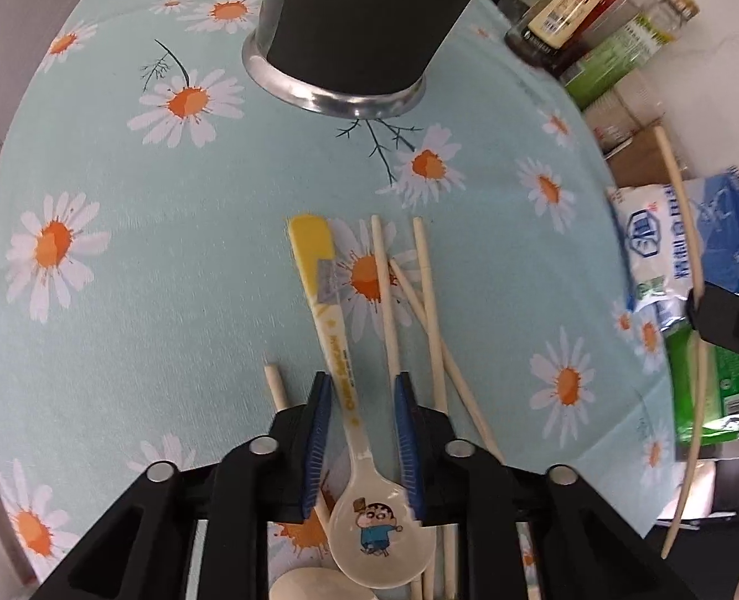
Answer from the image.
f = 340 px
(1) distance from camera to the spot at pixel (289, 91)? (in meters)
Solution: 0.154 meters
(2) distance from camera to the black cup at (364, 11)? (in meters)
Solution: 0.110 meters
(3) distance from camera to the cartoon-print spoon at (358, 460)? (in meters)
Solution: 0.121 meters
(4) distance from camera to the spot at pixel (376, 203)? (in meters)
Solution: 0.158 meters
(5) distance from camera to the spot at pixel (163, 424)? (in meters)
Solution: 0.105 meters
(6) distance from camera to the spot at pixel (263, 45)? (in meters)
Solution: 0.141 meters
